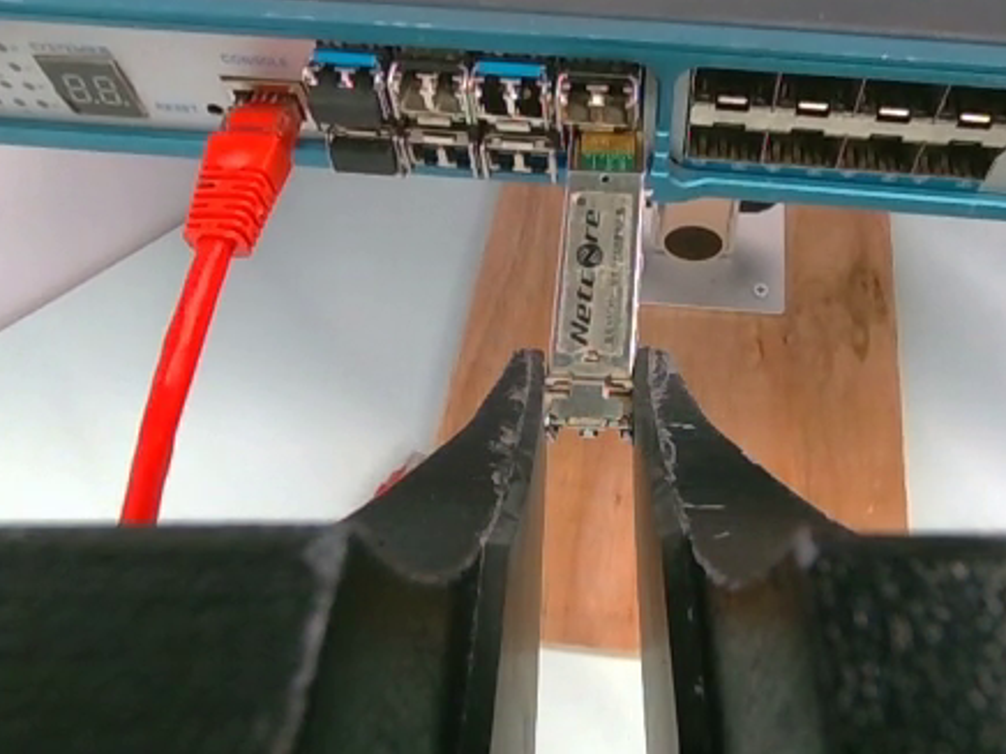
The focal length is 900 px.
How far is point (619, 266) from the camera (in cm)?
15.3
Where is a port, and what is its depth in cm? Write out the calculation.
Location: (428, 77)
Edge pixels: (430, 51), (430, 125)
Apparent size = 125 - 51 = 74 px
Real size ~ 1.3 cm
Distance from the camera = focal length * real size / apparent size = 900 * 1.3 / 74 = 15.8 cm
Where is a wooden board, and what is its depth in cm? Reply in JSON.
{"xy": [797, 386], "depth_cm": 43.5}
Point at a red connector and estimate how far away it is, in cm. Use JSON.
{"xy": [250, 155], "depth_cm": 16.2}
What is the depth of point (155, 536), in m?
0.035
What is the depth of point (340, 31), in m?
0.152
